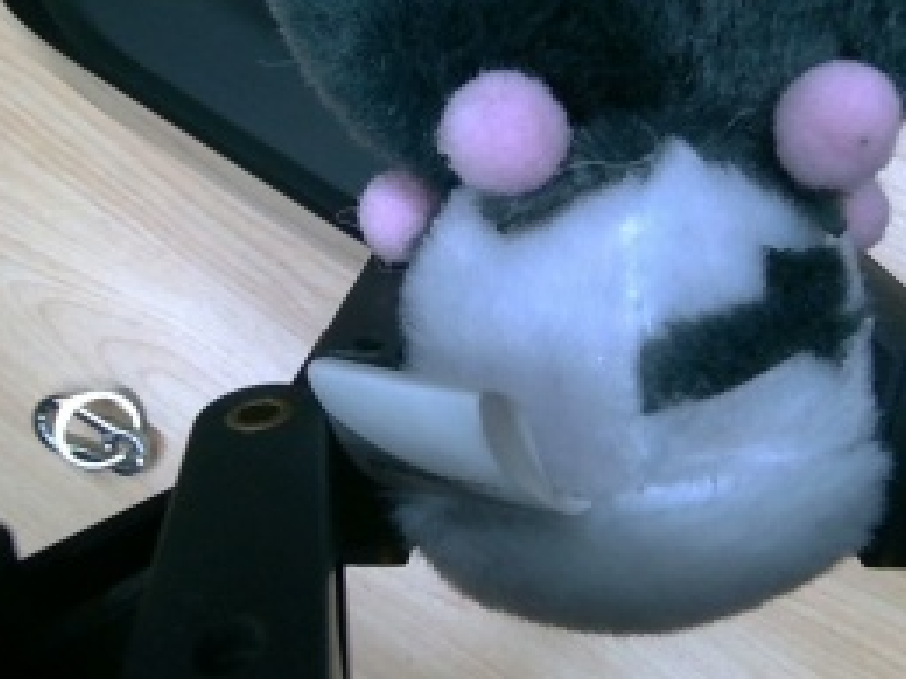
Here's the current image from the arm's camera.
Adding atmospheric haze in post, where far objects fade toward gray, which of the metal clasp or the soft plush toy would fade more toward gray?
the metal clasp

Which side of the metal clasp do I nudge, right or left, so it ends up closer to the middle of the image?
left

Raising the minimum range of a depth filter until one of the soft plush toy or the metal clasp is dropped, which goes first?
the soft plush toy

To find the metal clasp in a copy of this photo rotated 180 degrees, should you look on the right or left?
right

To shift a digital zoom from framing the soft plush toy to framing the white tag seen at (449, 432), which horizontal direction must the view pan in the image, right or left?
left

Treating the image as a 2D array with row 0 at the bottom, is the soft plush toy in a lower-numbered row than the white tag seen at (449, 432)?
no

